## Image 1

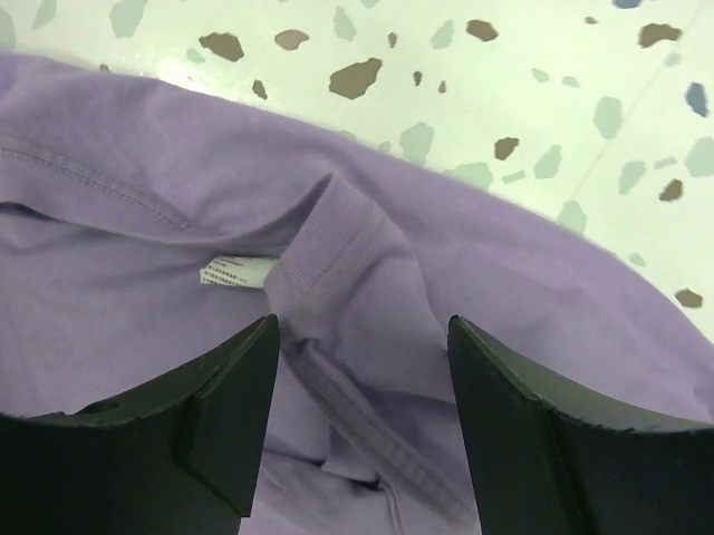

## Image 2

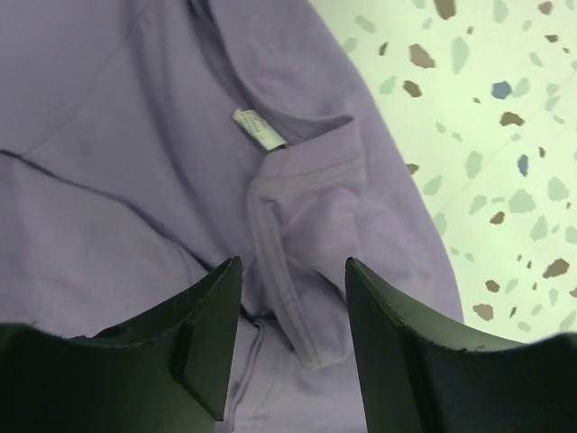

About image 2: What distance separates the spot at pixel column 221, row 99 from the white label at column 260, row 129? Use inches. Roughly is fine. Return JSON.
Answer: {"estimate_in": 1}
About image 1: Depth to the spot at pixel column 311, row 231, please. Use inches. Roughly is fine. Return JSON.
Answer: {"estimate_in": 6}
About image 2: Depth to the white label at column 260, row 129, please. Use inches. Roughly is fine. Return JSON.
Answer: {"estimate_in": 8}
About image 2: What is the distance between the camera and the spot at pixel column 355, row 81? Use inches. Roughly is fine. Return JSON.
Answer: {"estimate_in": 8}
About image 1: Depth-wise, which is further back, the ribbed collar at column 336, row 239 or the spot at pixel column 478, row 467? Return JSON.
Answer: {"estimate": "ribbed collar at column 336, row 239"}
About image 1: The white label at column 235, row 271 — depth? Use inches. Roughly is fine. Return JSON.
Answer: {"estimate_in": 7}
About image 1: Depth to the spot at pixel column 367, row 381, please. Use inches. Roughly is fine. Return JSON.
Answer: {"estimate_in": 7}
